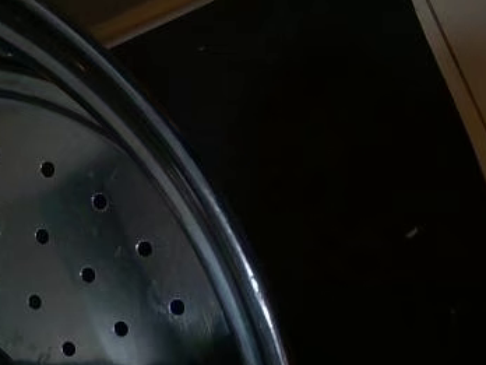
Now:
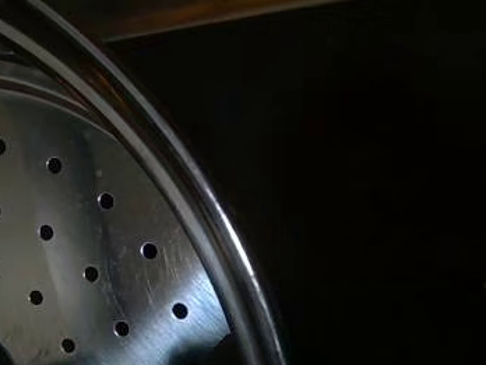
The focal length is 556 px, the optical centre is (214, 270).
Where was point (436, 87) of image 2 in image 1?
[309, 64]
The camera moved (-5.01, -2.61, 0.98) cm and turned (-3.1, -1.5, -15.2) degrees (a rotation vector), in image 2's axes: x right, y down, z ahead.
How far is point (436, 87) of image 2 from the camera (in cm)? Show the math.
Match in image 1: (309, 64)
Lens distortion: small
Without the rotation = (309, 64) rotated by (3.1, 1.5, 15.2) degrees = (382, 63)
Disparity in x = 382 - 436 = -54 px
Pixels from centre = 382 - 214 = 168 px
Depth = (focal length * move right - pixels from centre * move ahead) / disparity = (556 * (-5.01) - 168 * 0.98) / (-54) = (-2785.56 - 164.64) / (-54) = -2950.2 / (-54) = 54.6 cm
